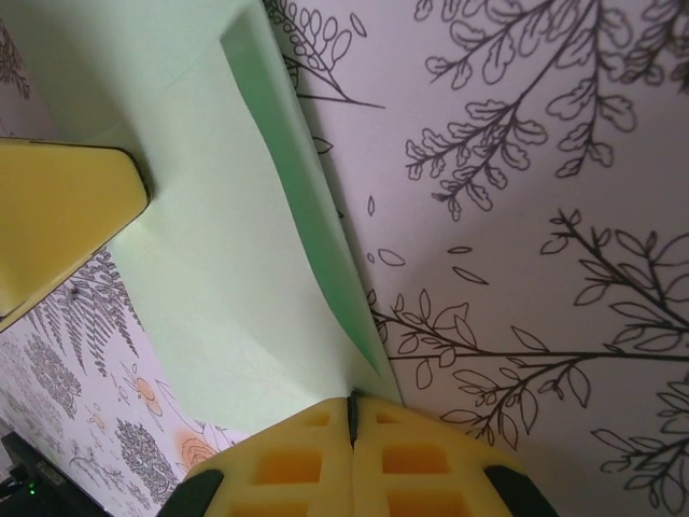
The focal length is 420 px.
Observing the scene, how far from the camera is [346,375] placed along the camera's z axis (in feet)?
0.301

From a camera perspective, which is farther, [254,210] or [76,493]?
[76,493]

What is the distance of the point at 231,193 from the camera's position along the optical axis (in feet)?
0.297

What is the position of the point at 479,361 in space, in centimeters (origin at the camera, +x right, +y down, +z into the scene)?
(2.3, 1.8, 7.2)

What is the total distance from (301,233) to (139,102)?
2.08 inches

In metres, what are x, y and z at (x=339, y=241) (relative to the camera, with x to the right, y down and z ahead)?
(-0.001, -0.003, 0.078)

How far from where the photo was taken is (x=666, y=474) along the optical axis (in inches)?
2.39

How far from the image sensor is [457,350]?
0.073 metres

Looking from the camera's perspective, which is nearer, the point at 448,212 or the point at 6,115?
the point at 448,212

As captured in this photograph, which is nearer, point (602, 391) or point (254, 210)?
point (602, 391)

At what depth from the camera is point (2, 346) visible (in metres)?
0.280

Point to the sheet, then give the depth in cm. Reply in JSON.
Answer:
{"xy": [227, 280], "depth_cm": 10.3}

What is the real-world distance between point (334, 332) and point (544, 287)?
43 mm

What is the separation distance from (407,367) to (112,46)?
0.319 ft

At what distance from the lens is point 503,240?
6.2 centimetres

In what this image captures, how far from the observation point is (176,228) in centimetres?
10.8

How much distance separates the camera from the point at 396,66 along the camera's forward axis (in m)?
0.061

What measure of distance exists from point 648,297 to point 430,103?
3.9 cm
